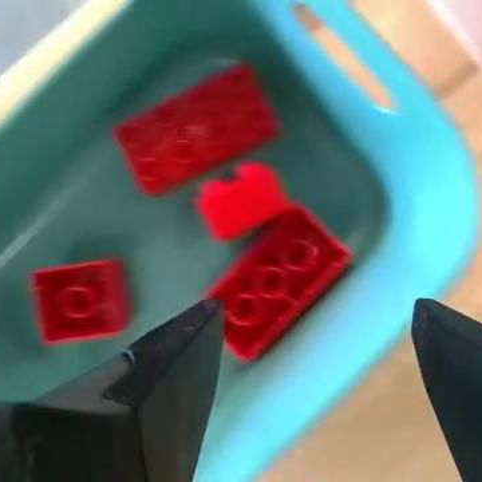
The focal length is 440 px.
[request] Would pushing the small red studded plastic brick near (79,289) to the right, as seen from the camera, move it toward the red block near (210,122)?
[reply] yes
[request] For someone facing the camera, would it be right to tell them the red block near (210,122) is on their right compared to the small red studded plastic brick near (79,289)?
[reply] no
